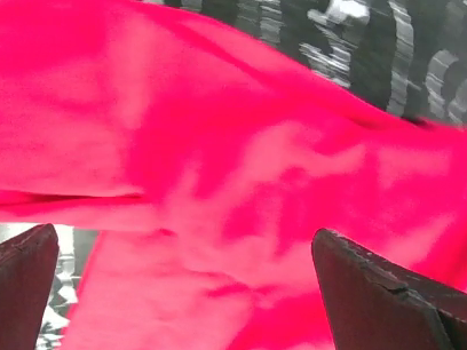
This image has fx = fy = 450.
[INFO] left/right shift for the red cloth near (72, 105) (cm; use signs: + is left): 6.6
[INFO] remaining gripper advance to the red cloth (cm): 11.6
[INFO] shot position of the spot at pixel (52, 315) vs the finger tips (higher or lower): lower
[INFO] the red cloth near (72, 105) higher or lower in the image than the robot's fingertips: higher
